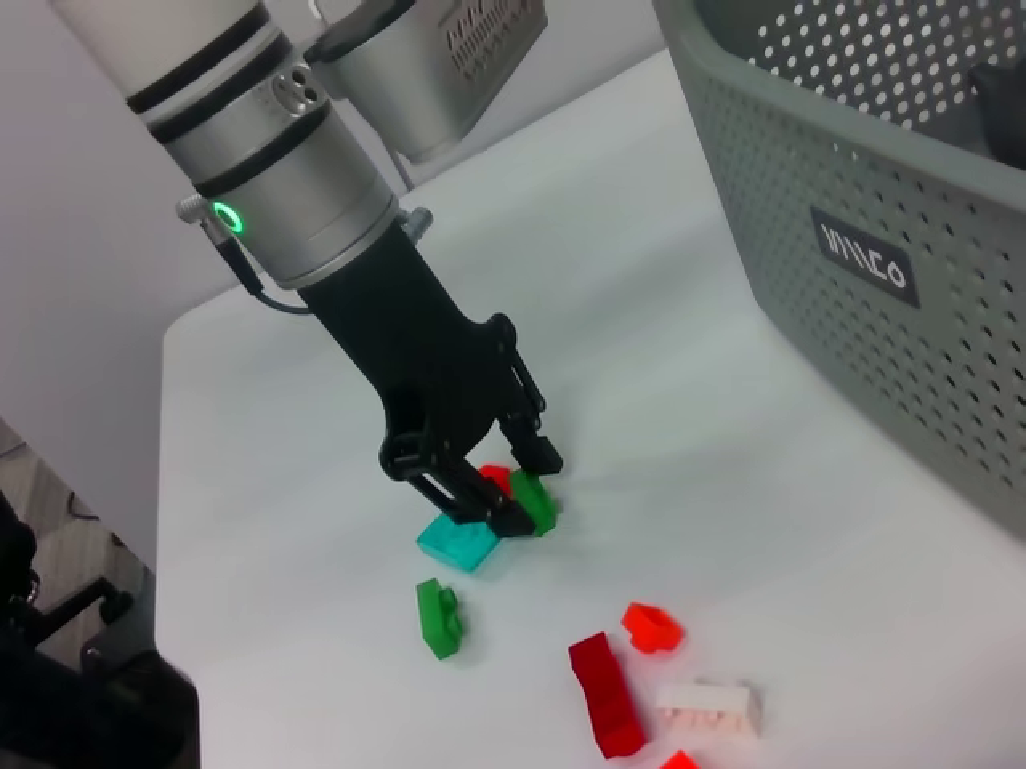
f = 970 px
Q1. If the small red block seen at (653, 632) is handed over to where the teal block seen at (465, 545) sits, which way does it travel in the image, left or right?
A1. Left.

Q2. If a tape measure were stretched from the small red block seen at (653, 632) to the teal block seen at (465, 545), which way would it unroll in the image, left or right?
A2. Left.

Q3. Viewing this photo on a small screen that starts at the top and scrolls down, which of the small green block seen at (436, 601) or the separate tiny red block seen at (618, 729) comes into view last?
A3. The separate tiny red block.

Q4. Which way should the gripper drift, left or right, to bump into the grey-green storage bin seen at (877, 225)?
A4. Right.

